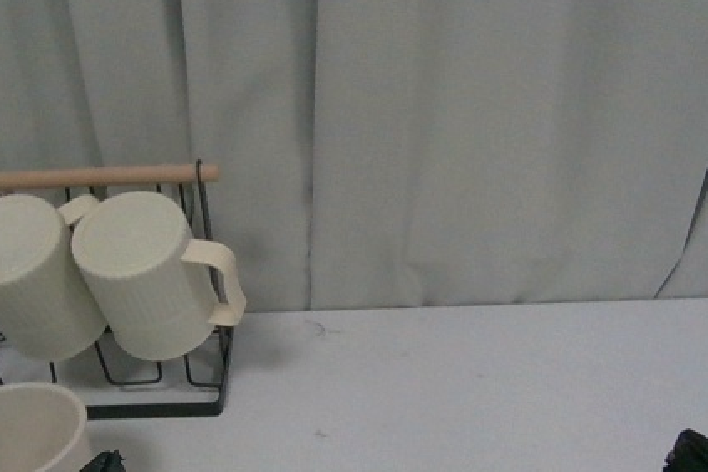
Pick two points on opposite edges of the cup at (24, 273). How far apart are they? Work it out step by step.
True size ≈ 11.4 cm
Opposite edges: (19, 194), (30, 356)
Size in the image = sqrt((30 - 19)^2 + (356 - 194)^2) = 162 px
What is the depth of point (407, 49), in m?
0.49
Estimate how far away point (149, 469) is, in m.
0.47
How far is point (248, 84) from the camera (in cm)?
50.6
